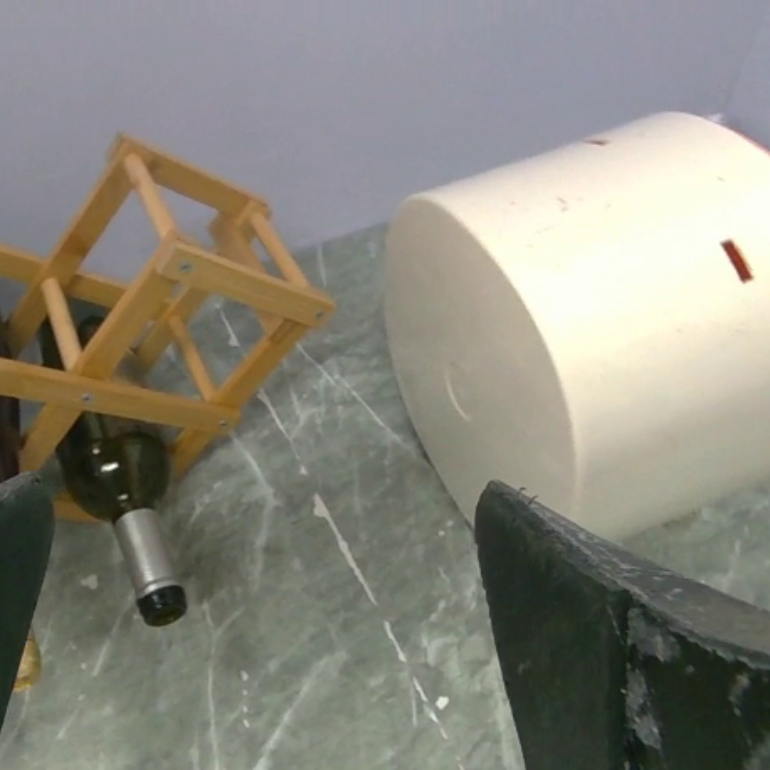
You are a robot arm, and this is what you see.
- the wine rack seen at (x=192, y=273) offset from gripper (L/R) (millimeters): 51 to the left
- claw tip to the dark labelled bottle seen at (x=113, y=454) distance (millimeters): 342
- the wine rack depth along approach from fingertips (millimeters): 227
